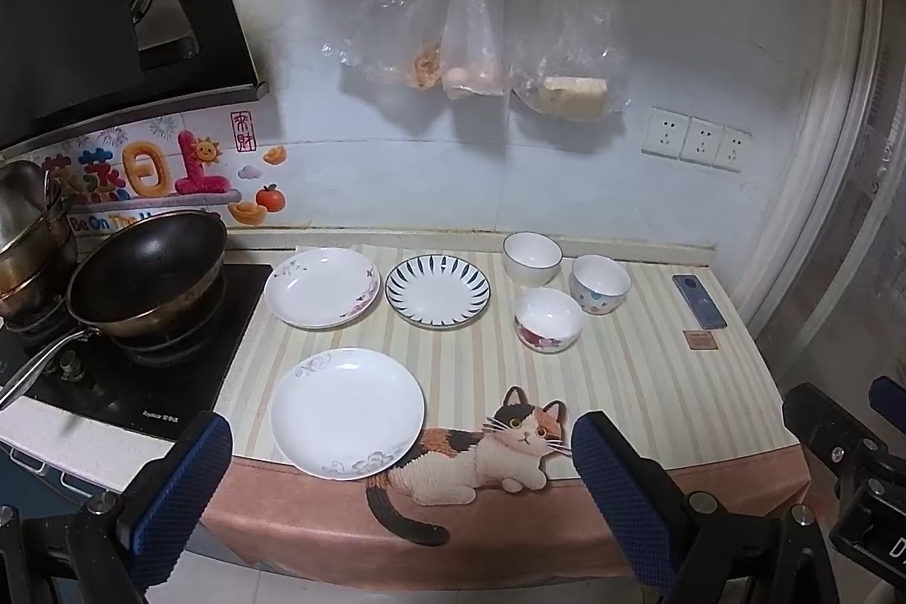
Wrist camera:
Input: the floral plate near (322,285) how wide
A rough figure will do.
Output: It's about 21 cm across.
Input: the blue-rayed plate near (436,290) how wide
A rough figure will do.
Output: It's about 19 cm across.
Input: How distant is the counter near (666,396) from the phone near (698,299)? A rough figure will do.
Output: About 29 cm.
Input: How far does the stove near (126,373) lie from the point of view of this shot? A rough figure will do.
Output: I'd estimate 59 cm.
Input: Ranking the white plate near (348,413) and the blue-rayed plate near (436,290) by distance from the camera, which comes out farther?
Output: That's the blue-rayed plate.
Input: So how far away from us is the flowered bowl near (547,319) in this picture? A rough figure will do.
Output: The depth is 66 cm.
